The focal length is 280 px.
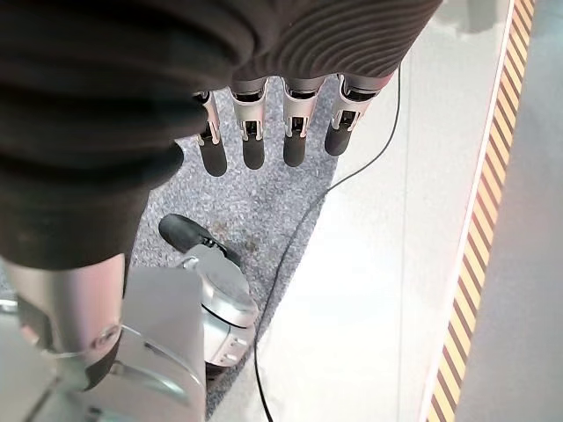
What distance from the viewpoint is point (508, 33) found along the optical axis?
34.64 inches

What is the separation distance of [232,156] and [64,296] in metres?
0.595

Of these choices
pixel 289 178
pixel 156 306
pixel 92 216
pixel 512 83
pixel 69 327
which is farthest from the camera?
pixel 512 83

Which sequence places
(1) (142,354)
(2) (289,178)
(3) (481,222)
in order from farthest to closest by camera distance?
(3) (481,222)
(2) (289,178)
(1) (142,354)

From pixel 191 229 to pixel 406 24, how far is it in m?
0.547

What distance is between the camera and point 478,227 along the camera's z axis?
2.518 ft

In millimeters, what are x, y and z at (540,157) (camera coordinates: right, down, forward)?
(816, -210, 834)

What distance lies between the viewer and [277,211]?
658mm

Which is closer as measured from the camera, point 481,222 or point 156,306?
point 156,306

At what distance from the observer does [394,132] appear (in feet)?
2.471

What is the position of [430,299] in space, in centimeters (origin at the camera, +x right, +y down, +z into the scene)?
(41.2, 18.6, 71.8)

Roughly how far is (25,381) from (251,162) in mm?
172

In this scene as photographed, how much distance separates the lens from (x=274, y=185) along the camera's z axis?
66.3cm

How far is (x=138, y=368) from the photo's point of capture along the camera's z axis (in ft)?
0.502

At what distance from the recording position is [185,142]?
629 millimetres

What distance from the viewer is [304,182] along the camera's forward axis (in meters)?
0.680

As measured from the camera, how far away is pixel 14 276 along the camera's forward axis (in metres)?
0.070

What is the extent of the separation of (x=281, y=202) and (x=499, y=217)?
62.8 centimetres

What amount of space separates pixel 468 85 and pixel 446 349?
0.755 m

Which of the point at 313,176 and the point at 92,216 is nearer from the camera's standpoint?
the point at 92,216

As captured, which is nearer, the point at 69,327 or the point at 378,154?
the point at 69,327

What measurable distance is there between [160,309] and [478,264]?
2.783 ft

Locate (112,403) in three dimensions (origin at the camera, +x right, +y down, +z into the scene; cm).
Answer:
(-7.6, 8.5, 13.4)
